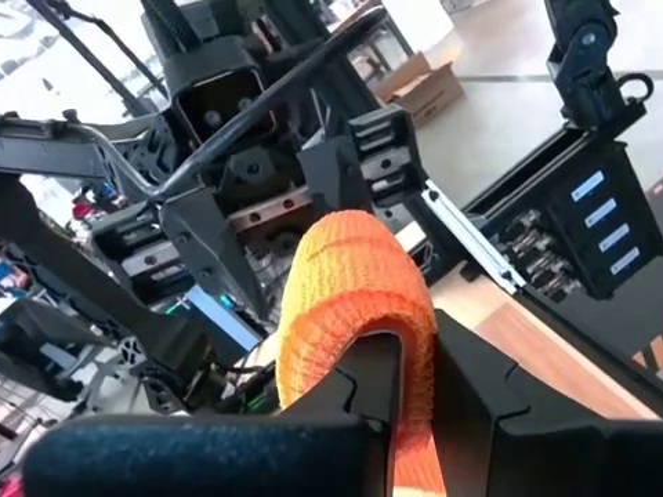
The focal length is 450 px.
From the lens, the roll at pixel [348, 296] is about 9.0 cm away.
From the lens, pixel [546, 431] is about 4.6 cm away.
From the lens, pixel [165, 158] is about 29.7 cm away.
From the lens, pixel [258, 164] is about 24.9 cm away.
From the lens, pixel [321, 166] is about 23.0 cm away.
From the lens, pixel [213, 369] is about 57.0 cm away.
